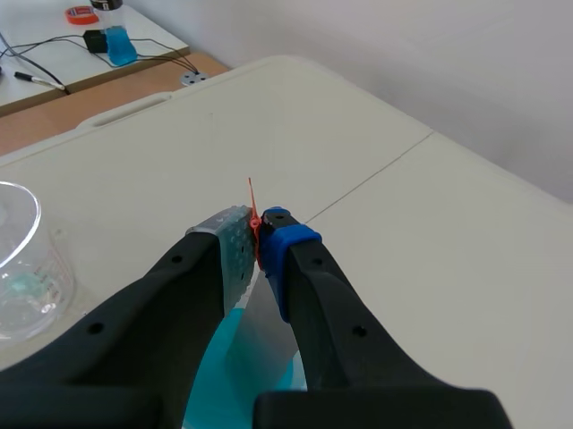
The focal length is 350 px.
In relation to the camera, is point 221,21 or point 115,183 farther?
point 221,21

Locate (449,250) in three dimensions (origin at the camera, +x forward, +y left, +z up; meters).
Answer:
(0.327, -0.148, -0.036)

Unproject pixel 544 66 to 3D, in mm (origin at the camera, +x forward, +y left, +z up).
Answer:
(438, -321, 186)

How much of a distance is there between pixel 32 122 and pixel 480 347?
899 mm

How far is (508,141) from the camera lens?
51.6cm

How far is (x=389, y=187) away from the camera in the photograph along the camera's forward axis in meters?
0.372

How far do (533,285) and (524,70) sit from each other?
0.307 m

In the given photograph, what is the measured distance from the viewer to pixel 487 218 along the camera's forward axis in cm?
35.5

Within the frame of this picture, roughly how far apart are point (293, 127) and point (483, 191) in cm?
22.7

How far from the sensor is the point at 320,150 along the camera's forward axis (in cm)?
40.4

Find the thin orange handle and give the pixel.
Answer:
[252,206]

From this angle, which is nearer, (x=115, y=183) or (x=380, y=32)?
(x=115, y=183)

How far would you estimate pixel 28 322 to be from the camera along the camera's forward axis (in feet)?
0.813

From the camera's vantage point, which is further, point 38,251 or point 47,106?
point 47,106

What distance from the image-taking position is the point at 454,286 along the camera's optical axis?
304mm

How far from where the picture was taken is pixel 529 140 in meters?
0.494

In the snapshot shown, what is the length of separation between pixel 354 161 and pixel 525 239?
18.9cm

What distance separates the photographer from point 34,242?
215 mm
